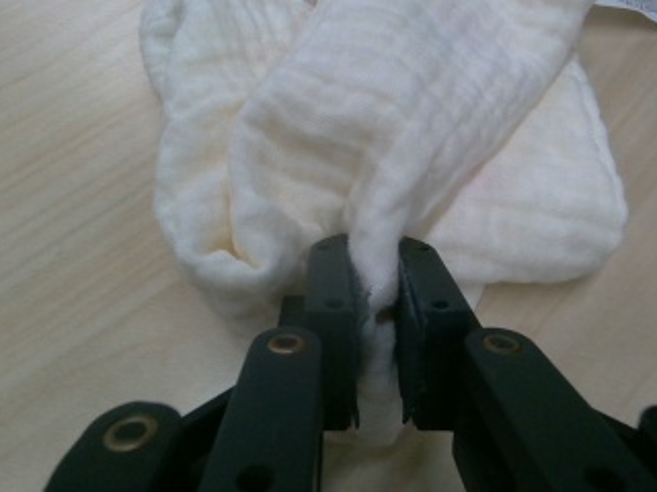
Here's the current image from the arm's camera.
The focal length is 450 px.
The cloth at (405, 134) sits 109 mm from the camera.
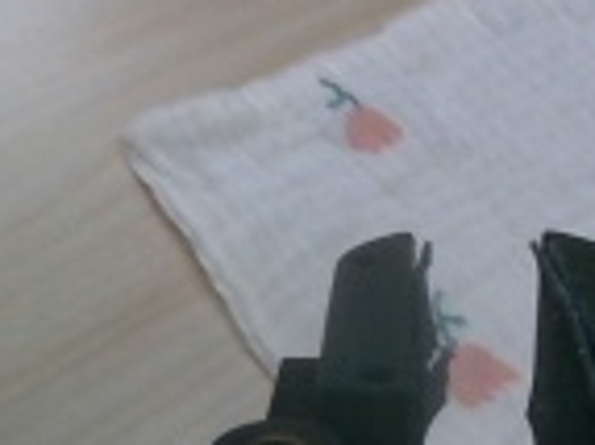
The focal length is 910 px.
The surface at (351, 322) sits 81 mm from the camera.
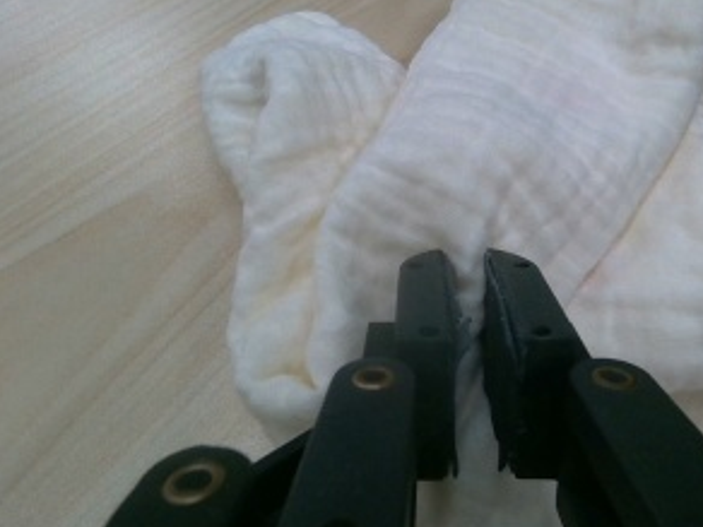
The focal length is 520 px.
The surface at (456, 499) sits 90 mm from the camera.
